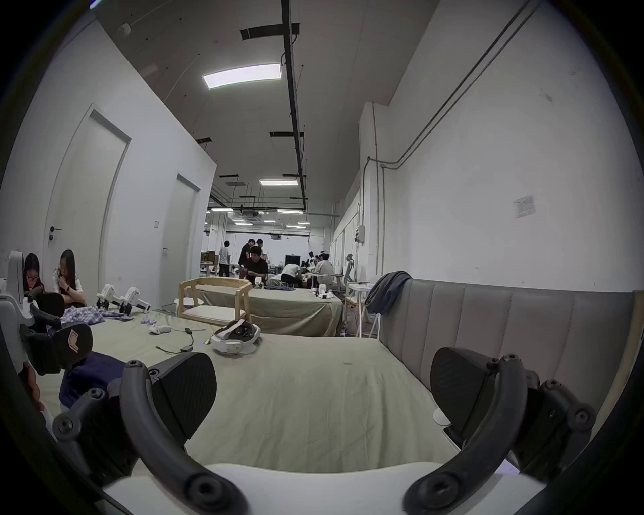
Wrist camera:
Which lies at a shorter distance from the camera: point column 264, row 113 or point column 452, row 262?
Point column 452, row 262.
Estimate how far from the lens point column 411, row 146 is.
Roughly 10.0 ft.
Tell me the distance from the viewpoint to point column 162, row 254.
Roughly 8.0 ft.
